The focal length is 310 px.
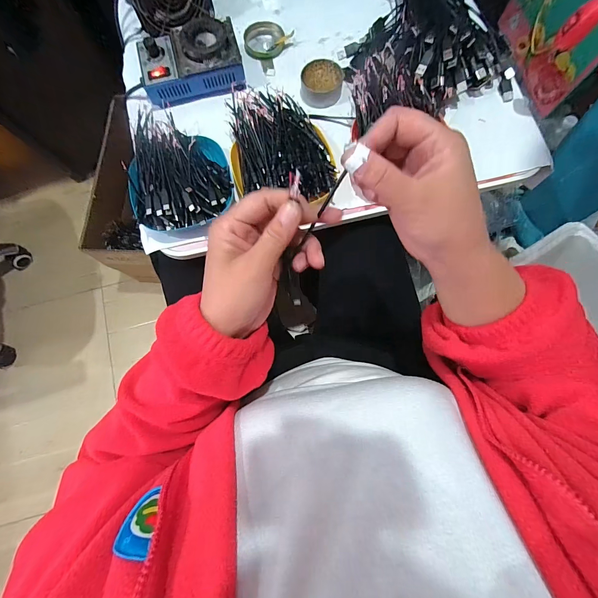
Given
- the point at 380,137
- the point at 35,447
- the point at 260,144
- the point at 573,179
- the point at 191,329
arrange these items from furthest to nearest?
1. the point at 35,447
2. the point at 573,179
3. the point at 260,144
4. the point at 191,329
5. the point at 380,137

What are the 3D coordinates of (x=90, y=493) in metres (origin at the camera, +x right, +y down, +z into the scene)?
(-0.165, 0.154, 0.244)

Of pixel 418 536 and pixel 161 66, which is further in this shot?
pixel 161 66

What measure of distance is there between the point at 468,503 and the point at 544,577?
0.04 m

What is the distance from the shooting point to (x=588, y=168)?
636 mm

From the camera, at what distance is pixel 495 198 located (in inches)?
28.05

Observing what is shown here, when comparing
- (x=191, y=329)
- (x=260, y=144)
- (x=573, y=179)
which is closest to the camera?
(x=191, y=329)

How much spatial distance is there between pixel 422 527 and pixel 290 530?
79mm

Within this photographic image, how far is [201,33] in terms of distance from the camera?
0.45 meters

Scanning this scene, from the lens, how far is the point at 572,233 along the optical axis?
0.56 meters

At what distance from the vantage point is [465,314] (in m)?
0.27

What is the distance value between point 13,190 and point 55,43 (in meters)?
0.73

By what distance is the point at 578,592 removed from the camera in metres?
0.14

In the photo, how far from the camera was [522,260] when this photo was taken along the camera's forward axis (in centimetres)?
57.2

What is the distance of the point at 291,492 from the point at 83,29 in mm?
930

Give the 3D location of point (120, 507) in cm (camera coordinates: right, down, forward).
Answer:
(-12.9, 15.0, 22.3)

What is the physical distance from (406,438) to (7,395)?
1137mm

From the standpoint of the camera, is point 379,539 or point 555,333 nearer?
point 379,539

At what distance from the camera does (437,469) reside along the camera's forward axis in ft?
0.69

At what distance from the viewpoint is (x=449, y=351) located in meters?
0.29

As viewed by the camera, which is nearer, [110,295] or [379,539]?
[379,539]

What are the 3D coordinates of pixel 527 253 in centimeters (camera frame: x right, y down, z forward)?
(42.2, -8.5, 57.2)

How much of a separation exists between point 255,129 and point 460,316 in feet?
1.15
